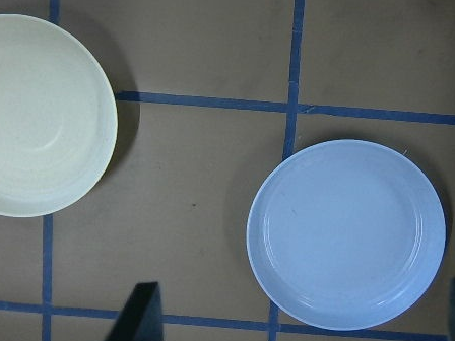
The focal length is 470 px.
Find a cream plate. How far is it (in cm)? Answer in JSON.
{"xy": [24, 114], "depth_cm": 47.8}
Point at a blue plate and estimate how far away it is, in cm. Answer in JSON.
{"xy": [346, 234], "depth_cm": 49.4}
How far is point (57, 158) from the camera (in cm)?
48.2
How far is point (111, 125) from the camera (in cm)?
46.7
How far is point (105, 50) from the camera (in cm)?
47.6
